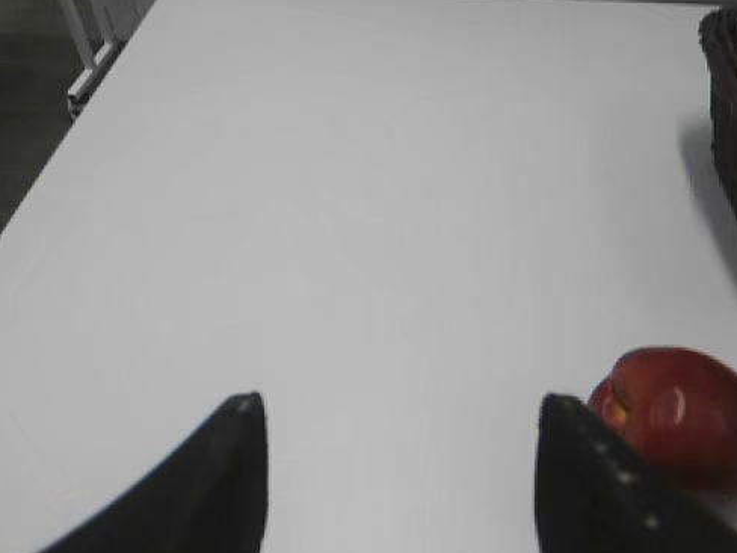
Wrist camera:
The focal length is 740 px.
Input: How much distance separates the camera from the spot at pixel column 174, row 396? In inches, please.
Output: 16.1 inches or so.
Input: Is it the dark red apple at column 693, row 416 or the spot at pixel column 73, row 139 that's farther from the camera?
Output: That would be the spot at pixel column 73, row 139.
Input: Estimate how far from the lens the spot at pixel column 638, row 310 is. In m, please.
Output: The depth is 0.436 metres.
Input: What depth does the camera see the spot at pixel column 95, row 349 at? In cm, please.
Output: 43.2 centimetres from the camera.
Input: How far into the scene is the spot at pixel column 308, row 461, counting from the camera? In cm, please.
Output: 38.3 centimetres or so.
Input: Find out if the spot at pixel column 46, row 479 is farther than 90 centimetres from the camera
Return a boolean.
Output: False
